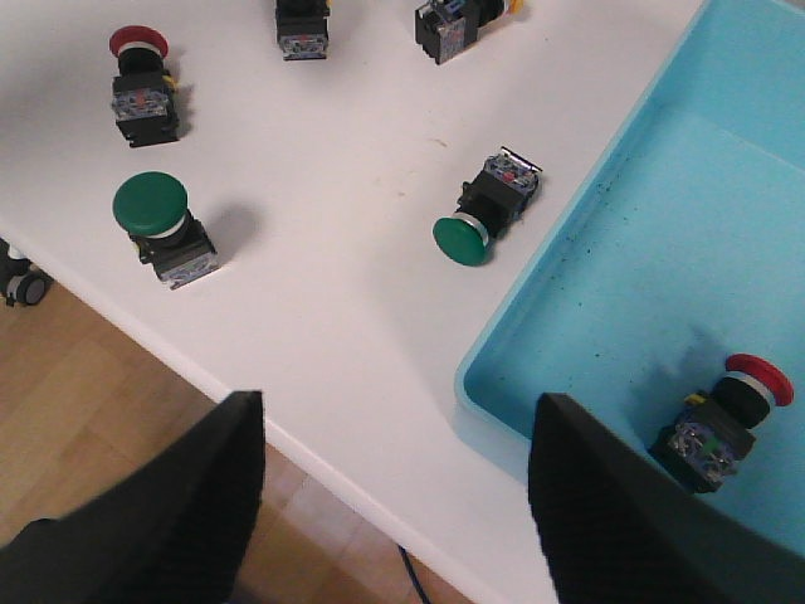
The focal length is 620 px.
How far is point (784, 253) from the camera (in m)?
0.414
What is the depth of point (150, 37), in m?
0.429
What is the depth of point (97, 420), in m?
1.092
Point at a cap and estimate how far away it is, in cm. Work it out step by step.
Location: (149, 206)
Edges: (113, 203), (186, 203)
Span in pixels = 186 − 113 = 73 px
Real span ≈ 3.7 cm
Depth = focal length × real span / span in pixels = 620 × 3.7 / 73 = 31.4 cm
